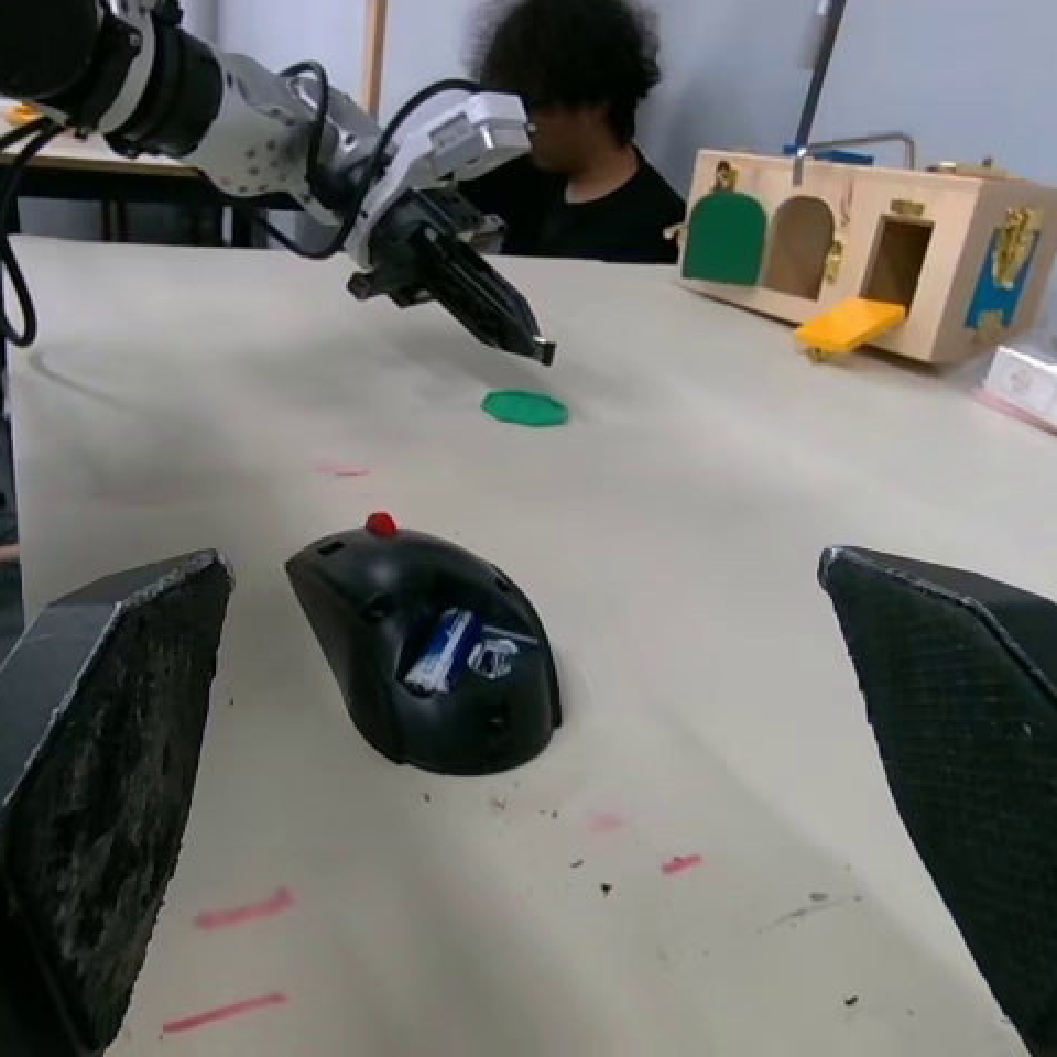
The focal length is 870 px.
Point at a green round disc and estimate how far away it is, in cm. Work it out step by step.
Pixel: (511, 406)
Edge pixels: (483, 402), (568, 414)
Size in pixels = sqrt((568 - 483)**2 + (414 - 402)**2) = 86 px
Actual size ~ 4.7 cm
Distance = focal length * actual size / size in pixels = 870 * 4.7 / 86 = 47.5 cm
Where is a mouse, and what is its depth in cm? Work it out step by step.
Pixel: (432, 639)
Edge pixels: (339, 687), (530, 602)
Size in pixels = sqrt((530 - 339)**2 + (687 - 602)**2) = 209 px
Actual size ~ 6.0 cm
Distance = focal length * actual size / size in pixels = 870 * 6.0 / 209 = 25.0 cm
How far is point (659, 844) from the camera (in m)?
0.204
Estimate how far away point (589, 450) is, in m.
0.436
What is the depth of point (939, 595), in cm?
8.0
